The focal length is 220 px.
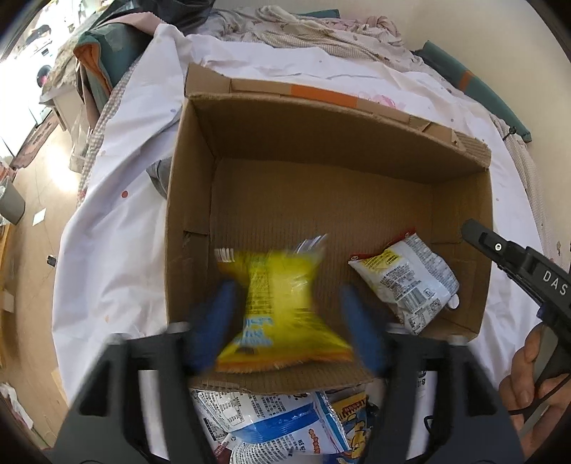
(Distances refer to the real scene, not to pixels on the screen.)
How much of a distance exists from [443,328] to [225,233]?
0.258 metres

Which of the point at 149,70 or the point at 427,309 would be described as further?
the point at 149,70

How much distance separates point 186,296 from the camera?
0.431 ft

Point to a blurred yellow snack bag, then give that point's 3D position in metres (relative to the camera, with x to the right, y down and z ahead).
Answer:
(282, 307), at (-0.003, 0.056, 0.150)

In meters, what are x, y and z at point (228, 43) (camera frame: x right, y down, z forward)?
(-0.159, -0.502, 0.421)

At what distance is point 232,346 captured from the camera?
0.137 m

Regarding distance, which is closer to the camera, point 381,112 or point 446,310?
point 446,310

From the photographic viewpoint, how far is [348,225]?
22.5cm

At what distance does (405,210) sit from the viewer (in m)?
0.238

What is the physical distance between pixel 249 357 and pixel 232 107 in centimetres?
16.7

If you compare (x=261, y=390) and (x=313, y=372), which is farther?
(x=313, y=372)

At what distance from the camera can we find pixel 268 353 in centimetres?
13.7

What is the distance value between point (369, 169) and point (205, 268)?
0.196m

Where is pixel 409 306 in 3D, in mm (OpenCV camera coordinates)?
(109, 68, 165)

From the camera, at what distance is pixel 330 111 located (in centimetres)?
12.3

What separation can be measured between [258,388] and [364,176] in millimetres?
225

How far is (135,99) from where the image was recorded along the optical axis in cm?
26.1

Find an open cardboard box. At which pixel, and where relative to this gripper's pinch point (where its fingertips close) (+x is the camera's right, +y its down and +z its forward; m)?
[192, 200], offset (-0.066, -0.055, 0.013)

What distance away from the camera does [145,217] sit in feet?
0.740
